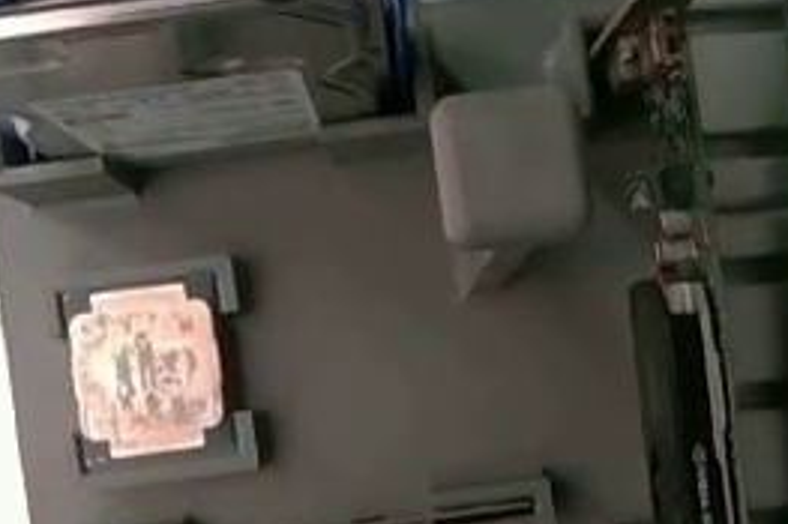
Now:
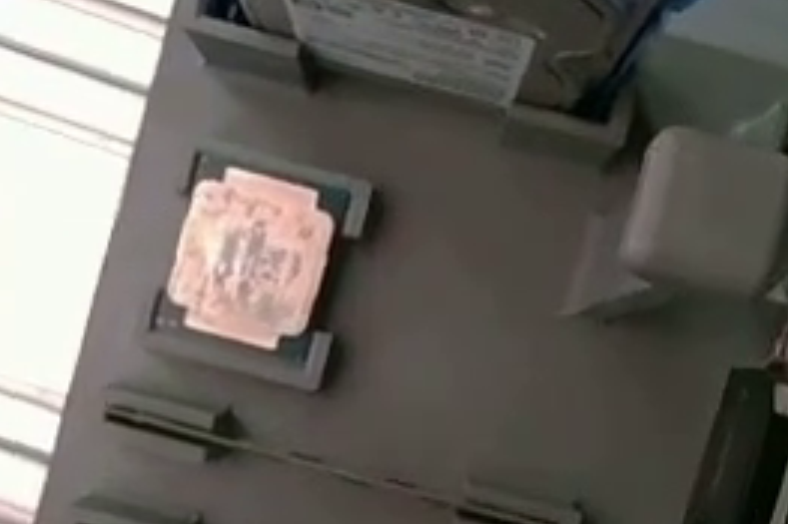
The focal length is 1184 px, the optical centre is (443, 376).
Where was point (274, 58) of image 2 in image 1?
[85, 179]
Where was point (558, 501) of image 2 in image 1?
[524, 475]
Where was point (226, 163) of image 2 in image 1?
[87, 292]
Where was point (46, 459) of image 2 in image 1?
out of view
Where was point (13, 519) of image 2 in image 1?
out of view
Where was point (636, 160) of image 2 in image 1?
hidden
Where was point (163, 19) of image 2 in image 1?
out of view
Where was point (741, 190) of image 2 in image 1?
[526, 132]
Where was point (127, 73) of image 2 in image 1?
out of view
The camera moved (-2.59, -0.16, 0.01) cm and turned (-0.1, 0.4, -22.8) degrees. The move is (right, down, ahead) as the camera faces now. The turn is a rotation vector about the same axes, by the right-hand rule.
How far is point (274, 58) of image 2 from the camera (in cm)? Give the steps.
Same point in image 1: (85, 179)
Lens distortion: small
With the camera's turn undone = (85, 179) rotated by (0.1, -0.4, 22.8) degrees = (181, 51)
Shift in x = 181 - 274 = -93 px
Pixels from centre = 181 - 443 = -262 px
Depth = (focal length · move right - pixels from centre · move ahead) / shift = (1184 · (-2.59) - (-262) · 0.01) / (-93) = (-3066.56 - (-2.62)) / (-93) = -3063.94 / (-93) = 32.9 cm
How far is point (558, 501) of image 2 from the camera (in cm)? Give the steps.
Same point in image 1: (524, 475)
Lens distortion: small
With the camera's turn undone = (524, 475) rotated by (0.1, -0.4, 22.8) degrees = (472, 495)
Shift in x = 472 - 558 = -86 px
Pixels from centre = 472 - 443 = 29 px
Depth = (focal length · move right - pixels from centre · move ahead) / shift = (1184 · (-2.59) - 29 · 0.01) / (-86) = (-3066.56 - 0.29) / (-86) = -3066.85 / (-86) = 35.7 cm
